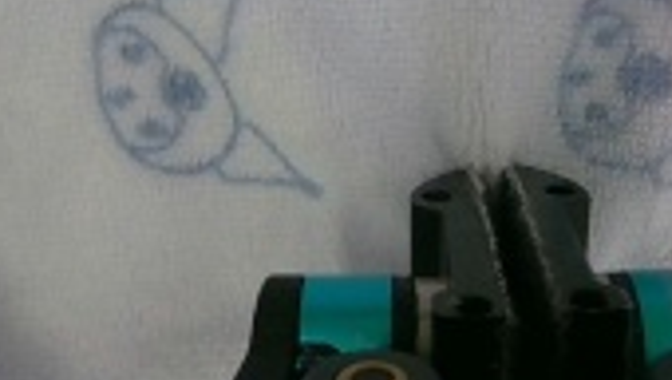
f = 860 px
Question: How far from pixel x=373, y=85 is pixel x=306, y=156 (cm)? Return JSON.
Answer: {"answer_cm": 2.0}

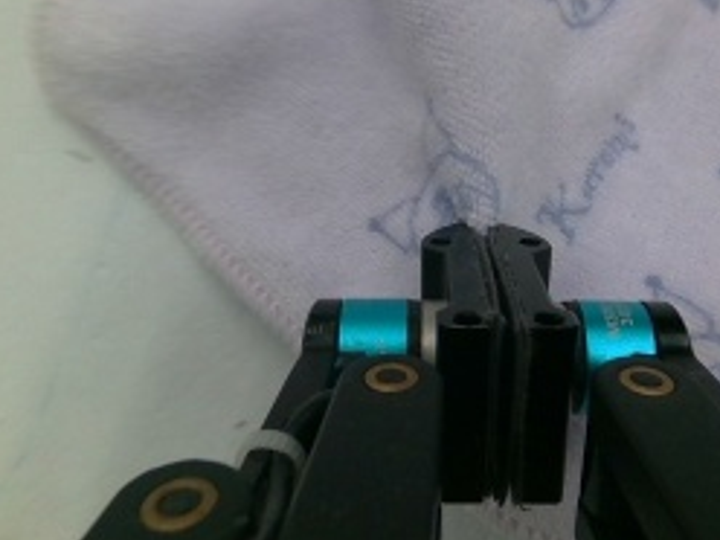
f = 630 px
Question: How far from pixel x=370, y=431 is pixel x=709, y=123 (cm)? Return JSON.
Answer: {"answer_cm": 8.3}

